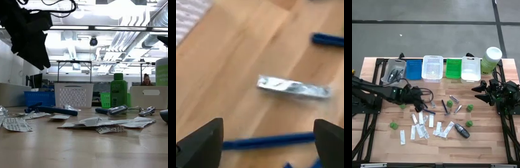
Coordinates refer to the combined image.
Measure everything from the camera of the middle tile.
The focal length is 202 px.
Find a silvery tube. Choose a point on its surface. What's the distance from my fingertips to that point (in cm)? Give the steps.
Where the fingertips would meet: at (268, 130), depth ≈ 11.0 cm
Silvery tube: at (293, 88), depth ≈ 21.8 cm
Forward = object depth − fingertip depth = 21.8 − 11.0 = 10.8 cm
Right of the fingertips ≈ 3.7 cm
Down from the fingertips ≈ -2.7 cm
Total distance = √(forward² + right² + down²) = √(10.8² + 3.7² + (-2.7)²) = 11.7 cm
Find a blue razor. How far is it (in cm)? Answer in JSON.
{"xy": [267, 142], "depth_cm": 20.6}
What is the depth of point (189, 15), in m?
0.238
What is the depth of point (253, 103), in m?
0.227
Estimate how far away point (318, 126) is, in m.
0.099
